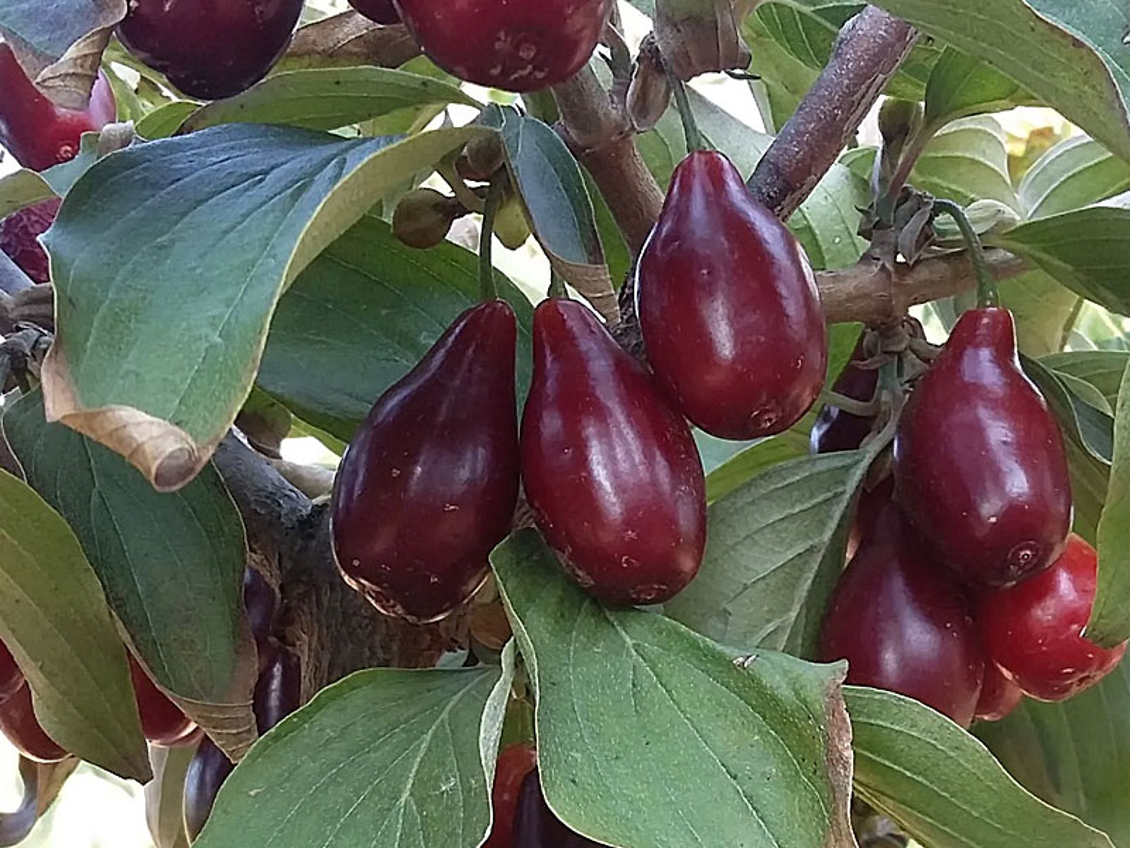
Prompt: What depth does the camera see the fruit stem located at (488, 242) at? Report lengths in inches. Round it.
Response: approx. 7 inches

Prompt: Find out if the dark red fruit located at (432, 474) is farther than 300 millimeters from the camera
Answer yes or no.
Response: no

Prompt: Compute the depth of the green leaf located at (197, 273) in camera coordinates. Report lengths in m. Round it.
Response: approx. 0.14 meters

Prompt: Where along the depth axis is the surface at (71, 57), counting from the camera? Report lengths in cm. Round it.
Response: approx. 14 centimeters

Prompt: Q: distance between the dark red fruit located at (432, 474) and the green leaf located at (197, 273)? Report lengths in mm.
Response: approx. 30 millimeters

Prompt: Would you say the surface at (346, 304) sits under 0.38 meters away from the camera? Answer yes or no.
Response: yes

